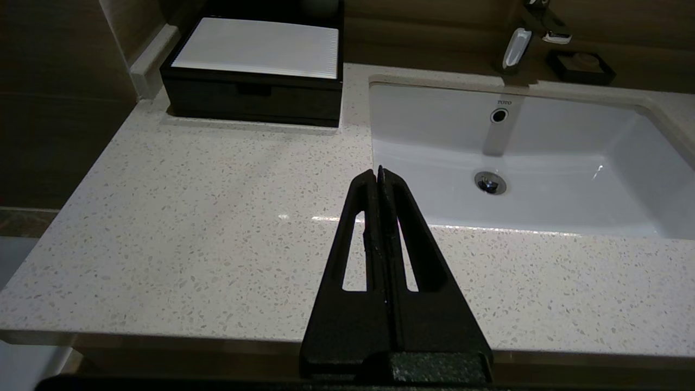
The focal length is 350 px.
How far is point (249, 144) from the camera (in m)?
0.433
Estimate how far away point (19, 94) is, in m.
0.466
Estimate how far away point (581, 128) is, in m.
0.641
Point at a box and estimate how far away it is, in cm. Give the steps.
Pixel: (254, 81)
Edge pixels: (166, 60), (343, 63)
Size in the image = sqrt((343 - 166)**2 + (63 - 60)**2) = 177 px
Physical size ~ 21.5 cm
Depth = focal length * physical size / size in the image = 350 * 21.5 / 177 = 42.5 cm
